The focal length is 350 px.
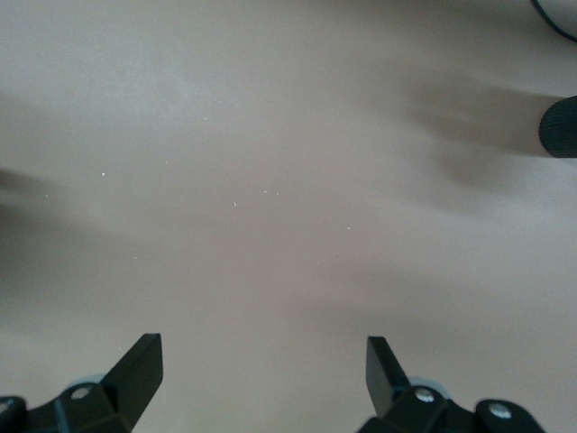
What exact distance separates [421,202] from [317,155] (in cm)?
19.0

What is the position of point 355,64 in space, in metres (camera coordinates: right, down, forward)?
(0.102, -0.242, 0.548)

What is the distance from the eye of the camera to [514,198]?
0.581 meters

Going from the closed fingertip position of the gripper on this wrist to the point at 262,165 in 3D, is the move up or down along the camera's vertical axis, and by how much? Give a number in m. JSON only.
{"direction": "up", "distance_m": 0.145}

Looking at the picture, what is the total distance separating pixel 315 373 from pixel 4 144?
2.140ft

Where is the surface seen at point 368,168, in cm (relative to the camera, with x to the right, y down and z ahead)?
(12.7, -8.1, 57.2)

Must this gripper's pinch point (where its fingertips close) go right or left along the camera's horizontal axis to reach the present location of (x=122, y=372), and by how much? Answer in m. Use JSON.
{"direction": "left", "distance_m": 0.047}

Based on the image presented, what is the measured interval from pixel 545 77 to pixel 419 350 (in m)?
0.500

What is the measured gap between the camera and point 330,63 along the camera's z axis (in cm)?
54.7

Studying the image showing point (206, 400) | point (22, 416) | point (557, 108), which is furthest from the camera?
point (206, 400)

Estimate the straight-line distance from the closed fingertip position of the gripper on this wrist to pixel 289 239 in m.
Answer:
0.427

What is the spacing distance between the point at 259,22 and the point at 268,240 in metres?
0.346

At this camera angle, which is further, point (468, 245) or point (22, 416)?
point (468, 245)

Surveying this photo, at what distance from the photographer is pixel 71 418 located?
9.6cm

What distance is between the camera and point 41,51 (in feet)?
1.777

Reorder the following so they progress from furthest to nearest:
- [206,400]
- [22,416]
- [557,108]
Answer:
[206,400] > [557,108] > [22,416]

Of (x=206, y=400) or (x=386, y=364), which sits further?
(x=206, y=400)

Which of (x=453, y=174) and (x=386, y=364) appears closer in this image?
(x=386, y=364)

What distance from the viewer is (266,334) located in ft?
2.020

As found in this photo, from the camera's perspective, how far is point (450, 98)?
0.556 metres

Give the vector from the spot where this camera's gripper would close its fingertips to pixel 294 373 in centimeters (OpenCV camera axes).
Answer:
(1.7, 22.0, 46.3)

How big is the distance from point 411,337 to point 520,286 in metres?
0.210

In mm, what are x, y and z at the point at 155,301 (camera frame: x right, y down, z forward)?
(-236, 146, 605)

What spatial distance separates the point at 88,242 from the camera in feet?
1.931

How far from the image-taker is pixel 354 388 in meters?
0.632

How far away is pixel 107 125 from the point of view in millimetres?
559

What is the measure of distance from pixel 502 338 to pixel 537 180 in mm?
284
